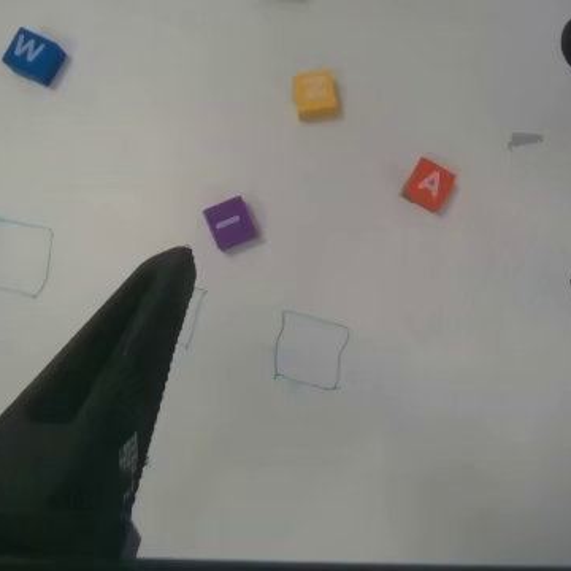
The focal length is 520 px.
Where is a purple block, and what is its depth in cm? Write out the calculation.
Position in the image: (232, 229)
Endpoints: (222, 202), (238, 243)
Apparent span = √((238 − 222)² + (243 − 202)²) = 44 px
Physical span ≈ 3.2 cm
Distance from the camera = focal length × physical span ÷ apparent span = 520 × 3.2 ÷ 44 = 37.8 cm
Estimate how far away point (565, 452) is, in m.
0.384
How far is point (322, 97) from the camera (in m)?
0.380
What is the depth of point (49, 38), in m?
0.386
